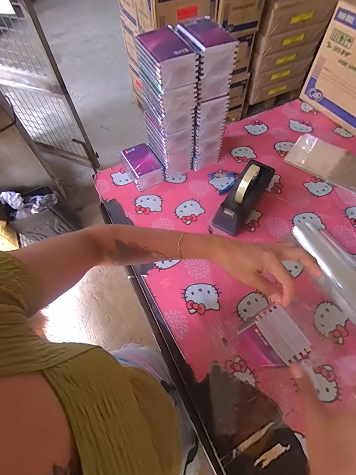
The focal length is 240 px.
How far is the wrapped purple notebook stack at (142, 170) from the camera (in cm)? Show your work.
Edges: (133, 146), (153, 186)
Real size ≈ 13.9 cm
Apparent size = √((153 − 133)² + (186 − 146)²) = 45 px
Distance from the camera = focal length × real size / apparent size = 240 × 13.9 / 45 = 74.1 cm
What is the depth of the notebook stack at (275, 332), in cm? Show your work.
Edges: (257, 313), (303, 359)
Real size ≈ 12.6 cm
Apparent size = √((303 − 257)² + (359 − 313)²) = 65 px
Distance from the camera = focal length × real size / apparent size = 240 × 12.6 / 65 = 46.5 cm
